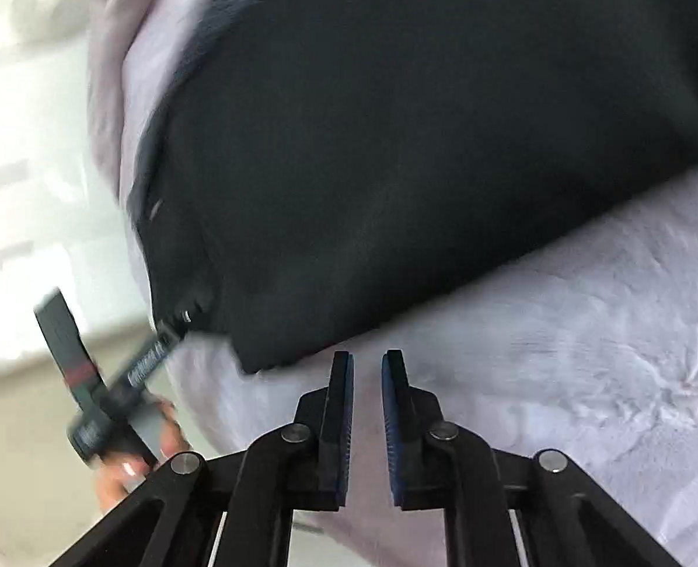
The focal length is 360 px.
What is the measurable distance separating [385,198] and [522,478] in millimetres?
107

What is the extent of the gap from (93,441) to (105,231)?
1.414m

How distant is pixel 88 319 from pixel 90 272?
0.196 metres

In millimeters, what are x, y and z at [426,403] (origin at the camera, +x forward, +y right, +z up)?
(97, 22, -35)

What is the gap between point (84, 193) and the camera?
1.199 metres

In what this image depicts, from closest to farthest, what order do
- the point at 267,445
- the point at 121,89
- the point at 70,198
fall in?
the point at 267,445
the point at 121,89
the point at 70,198

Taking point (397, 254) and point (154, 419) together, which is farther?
point (154, 419)

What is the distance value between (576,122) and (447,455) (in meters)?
0.108

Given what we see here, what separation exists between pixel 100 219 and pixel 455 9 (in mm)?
1609

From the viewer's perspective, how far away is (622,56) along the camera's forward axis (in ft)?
0.233

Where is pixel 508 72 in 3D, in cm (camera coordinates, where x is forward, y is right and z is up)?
(9.7, 5.3, 7.1)

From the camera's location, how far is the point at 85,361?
0.211m

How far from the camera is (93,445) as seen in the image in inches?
7.66

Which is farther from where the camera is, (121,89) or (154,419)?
(121,89)

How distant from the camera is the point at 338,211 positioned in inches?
6.12

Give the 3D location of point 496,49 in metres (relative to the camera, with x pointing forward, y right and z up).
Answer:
(0.096, 0.050, 0.080)

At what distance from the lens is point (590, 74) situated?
8.3 centimetres

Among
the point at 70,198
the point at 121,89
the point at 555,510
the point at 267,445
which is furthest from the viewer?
the point at 70,198

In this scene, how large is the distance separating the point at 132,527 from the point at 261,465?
0.034m

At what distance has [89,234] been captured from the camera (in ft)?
4.013

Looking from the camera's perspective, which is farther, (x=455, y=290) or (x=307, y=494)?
(x=455, y=290)

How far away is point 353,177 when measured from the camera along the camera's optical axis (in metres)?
0.145

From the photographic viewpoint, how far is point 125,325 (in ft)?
4.409
